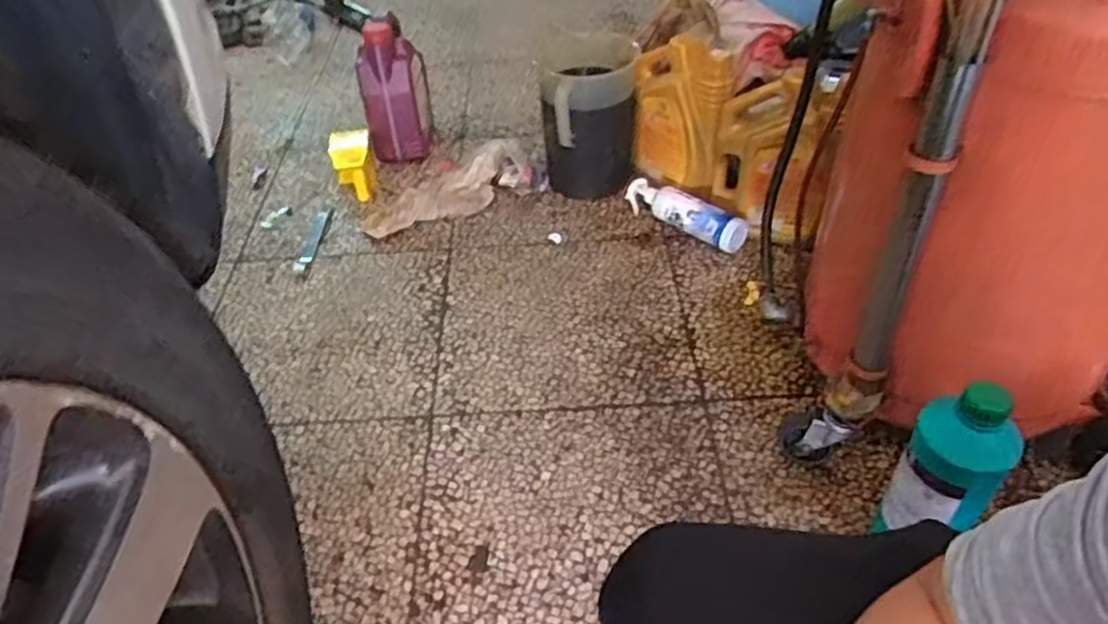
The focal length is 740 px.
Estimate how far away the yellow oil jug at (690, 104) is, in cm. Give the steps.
Endpoints: (695, 36), (662, 181)
Physical span ≈ 27.7 cm
Span in pixels = √((695 - 662)² + (181 - 36)²) = 149 px
Distance = focal length · physical span / span in pixels = 740 · 27.7 / 149 = 137.6 cm
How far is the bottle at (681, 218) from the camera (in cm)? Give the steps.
Endpoints: (626, 187), (746, 240)
Physical span ≈ 23.8 cm
Span in pixels = √((746 - 626)² + (240 - 187)²) = 131 px
Distance = focal length · physical span / span in pixels = 740 · 23.8 / 131 = 134.4 cm
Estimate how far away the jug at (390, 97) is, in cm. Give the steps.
Endpoints: (379, 16), (411, 162)
Physical span ≈ 30.6 cm
Span in pixels = √((411 - 379)² + (162 - 16)²) = 149 px
Distance = focal length · physical span / span in pixels = 740 · 30.6 / 149 = 152.0 cm
